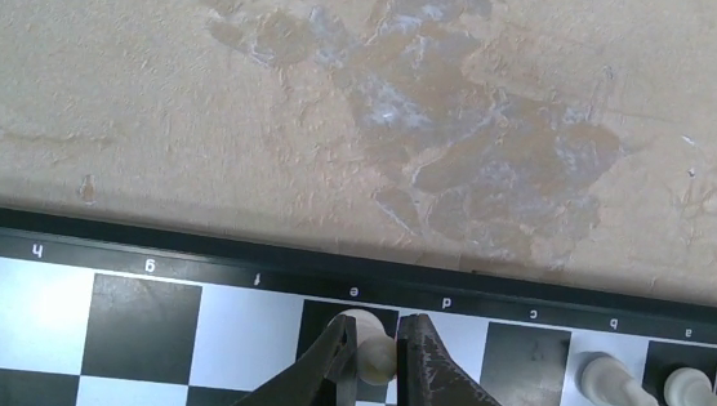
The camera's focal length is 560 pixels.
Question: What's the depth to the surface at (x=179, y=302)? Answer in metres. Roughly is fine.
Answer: 0.18

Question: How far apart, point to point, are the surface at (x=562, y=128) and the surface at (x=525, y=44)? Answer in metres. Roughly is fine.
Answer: 0.03

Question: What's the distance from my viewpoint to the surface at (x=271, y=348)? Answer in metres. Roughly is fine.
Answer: 0.18

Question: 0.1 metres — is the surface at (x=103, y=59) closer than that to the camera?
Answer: No

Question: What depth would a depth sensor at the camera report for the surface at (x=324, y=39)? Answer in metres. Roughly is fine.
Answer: 0.20

